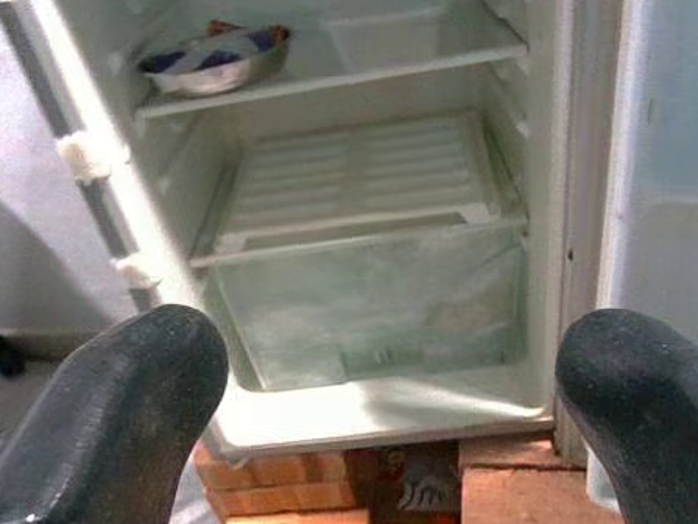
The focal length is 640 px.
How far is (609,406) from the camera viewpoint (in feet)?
0.29

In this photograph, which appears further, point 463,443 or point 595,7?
point 463,443

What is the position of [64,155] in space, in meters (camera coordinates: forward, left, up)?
(0.558, 0.246, 0.092)

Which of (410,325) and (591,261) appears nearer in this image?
(591,261)

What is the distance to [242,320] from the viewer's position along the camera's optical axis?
777 millimetres

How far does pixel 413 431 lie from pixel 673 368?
718 millimetres

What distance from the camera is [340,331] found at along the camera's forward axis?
792 millimetres

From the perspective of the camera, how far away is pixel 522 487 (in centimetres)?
73.1

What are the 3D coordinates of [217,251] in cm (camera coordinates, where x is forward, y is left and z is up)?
(71.9, 14.8, 1.0)

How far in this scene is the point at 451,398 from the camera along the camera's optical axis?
0.79 meters

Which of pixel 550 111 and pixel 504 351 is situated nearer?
pixel 550 111

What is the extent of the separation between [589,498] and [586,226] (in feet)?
1.11

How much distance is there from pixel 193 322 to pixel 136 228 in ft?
1.80

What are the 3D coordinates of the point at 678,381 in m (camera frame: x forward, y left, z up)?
(0.074, -0.039, -0.014)

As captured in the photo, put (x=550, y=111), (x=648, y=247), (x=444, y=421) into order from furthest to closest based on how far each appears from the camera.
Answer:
(x=444, y=421)
(x=550, y=111)
(x=648, y=247)

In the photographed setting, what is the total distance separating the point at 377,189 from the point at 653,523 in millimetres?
670

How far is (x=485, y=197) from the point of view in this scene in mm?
680

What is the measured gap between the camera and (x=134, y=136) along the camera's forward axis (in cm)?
62.8

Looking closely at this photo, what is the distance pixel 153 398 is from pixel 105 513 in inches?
0.69

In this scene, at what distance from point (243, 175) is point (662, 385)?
79.4 cm

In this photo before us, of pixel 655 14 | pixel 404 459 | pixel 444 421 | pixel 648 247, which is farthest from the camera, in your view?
pixel 404 459

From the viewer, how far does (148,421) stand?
74 millimetres

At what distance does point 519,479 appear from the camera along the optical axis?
0.74 metres
